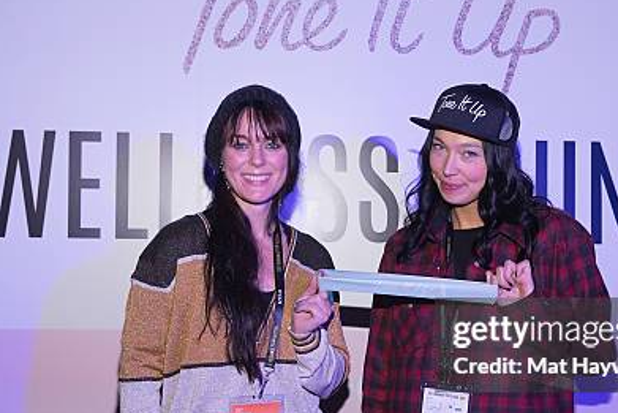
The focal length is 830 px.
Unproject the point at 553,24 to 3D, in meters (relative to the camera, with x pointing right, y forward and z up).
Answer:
(0.77, 2.59, 0.57)

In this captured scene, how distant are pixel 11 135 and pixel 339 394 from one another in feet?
4.11

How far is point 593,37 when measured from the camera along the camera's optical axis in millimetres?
2596

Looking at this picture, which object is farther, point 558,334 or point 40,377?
point 40,377

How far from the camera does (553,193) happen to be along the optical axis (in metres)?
2.56

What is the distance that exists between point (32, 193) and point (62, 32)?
19.2 inches

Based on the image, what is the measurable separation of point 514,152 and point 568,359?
52 centimetres

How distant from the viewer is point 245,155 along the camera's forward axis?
6.19 feet

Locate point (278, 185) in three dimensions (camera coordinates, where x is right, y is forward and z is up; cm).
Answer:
(-7, 192, 5)

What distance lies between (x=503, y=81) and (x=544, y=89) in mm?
137

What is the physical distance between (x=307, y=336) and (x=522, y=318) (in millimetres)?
574

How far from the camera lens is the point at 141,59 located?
2527 mm

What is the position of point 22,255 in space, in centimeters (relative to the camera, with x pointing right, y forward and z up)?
(-84, 248, -15)

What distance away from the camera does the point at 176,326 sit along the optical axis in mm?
1841

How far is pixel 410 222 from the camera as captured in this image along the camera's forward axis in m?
2.14

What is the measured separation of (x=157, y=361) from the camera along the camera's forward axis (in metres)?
1.81

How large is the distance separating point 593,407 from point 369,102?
47.0 inches

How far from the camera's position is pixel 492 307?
6.59 feet

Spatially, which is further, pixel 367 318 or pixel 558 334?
pixel 367 318

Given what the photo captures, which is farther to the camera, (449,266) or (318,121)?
(318,121)

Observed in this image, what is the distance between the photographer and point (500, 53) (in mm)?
2571
